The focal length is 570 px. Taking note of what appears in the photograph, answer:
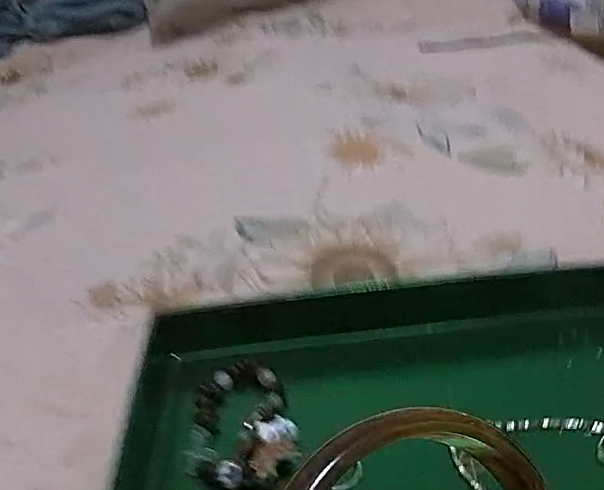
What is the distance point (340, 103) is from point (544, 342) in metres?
0.405

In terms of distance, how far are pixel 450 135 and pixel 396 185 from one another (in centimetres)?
11.6

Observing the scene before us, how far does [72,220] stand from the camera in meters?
0.470

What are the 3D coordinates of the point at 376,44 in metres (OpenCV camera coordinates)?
(0.117, -0.320, 0.859)

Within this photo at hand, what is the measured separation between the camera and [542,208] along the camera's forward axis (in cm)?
39.7

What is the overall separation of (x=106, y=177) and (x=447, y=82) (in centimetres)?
40.8

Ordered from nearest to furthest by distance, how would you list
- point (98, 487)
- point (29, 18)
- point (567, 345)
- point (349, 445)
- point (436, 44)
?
1. point (349, 445)
2. point (98, 487)
3. point (567, 345)
4. point (436, 44)
5. point (29, 18)

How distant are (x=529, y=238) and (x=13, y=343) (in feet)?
1.130

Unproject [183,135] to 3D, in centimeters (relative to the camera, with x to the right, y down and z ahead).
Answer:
(-12.4, -12.0, 60.1)

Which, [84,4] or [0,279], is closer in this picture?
[0,279]

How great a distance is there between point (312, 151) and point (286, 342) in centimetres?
25.4

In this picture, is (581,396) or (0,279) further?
(0,279)

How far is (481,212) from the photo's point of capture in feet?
1.305

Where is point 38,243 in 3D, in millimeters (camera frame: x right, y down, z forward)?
(-218, -9, 443)

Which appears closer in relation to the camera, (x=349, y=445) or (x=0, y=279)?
(x=349, y=445)

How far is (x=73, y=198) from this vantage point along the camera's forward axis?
50.9cm

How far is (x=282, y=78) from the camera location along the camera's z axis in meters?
0.735

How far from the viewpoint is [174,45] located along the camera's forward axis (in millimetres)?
1013

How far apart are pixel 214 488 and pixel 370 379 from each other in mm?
94

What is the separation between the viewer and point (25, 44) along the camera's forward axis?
3.686ft

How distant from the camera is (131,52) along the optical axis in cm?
103.6

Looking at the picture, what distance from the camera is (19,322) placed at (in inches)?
13.84

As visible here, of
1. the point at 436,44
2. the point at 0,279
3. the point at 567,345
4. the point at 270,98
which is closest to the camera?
the point at 567,345
